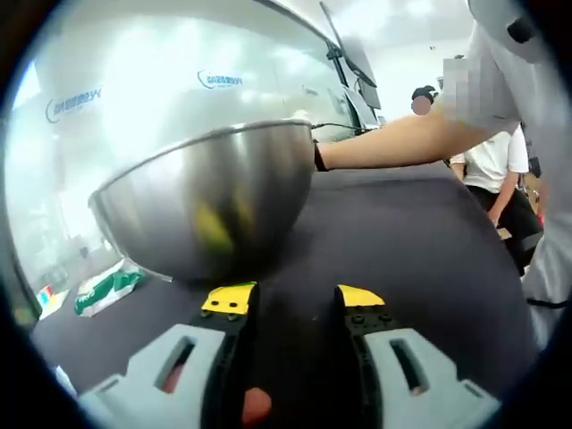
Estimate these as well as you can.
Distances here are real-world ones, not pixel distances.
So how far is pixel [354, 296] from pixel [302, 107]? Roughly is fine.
1274 millimeters
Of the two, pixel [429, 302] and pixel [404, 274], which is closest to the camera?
pixel [429, 302]
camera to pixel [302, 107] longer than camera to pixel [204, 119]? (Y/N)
Y
